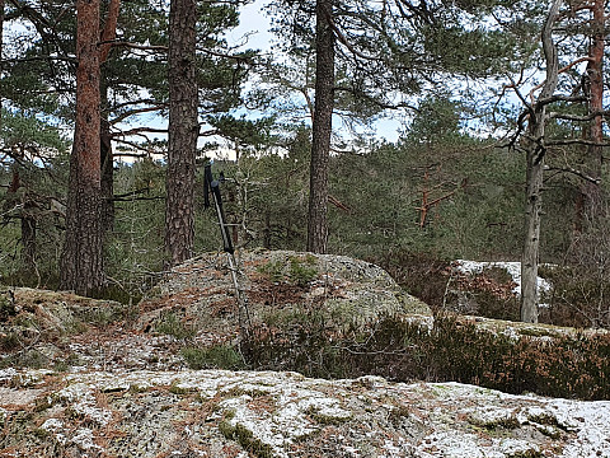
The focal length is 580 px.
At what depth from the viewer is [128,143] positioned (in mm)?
13189

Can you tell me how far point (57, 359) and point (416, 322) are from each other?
9.89 ft

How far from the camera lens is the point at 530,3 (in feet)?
36.8

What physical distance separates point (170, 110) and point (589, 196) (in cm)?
1146

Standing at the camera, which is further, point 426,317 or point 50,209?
point 50,209

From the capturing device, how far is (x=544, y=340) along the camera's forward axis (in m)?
4.75

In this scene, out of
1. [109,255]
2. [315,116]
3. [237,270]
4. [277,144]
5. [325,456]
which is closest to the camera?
[325,456]

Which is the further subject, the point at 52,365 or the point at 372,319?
the point at 372,319

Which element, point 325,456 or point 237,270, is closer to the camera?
point 325,456

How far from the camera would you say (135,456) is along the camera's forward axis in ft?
7.87

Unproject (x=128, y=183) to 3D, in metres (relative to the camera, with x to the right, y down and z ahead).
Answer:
(-6.03, -1.55, 19.17)

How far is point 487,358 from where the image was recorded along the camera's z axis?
4330mm

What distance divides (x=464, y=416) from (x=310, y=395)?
0.78m

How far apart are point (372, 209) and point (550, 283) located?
5614 millimetres

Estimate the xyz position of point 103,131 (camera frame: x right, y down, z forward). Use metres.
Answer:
(-4.53, -2.19, 12.58)

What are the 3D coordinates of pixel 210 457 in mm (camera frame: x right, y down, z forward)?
(-407, 978, 2393)

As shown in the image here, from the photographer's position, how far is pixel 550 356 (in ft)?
14.0

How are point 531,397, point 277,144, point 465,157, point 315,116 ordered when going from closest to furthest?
point 531,397, point 315,116, point 277,144, point 465,157

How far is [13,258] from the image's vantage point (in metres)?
4.87

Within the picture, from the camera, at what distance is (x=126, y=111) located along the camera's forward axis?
41.7 feet

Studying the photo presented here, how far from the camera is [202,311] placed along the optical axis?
19.3 ft

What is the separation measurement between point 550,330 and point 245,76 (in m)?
7.49

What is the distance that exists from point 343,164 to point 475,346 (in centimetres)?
1343
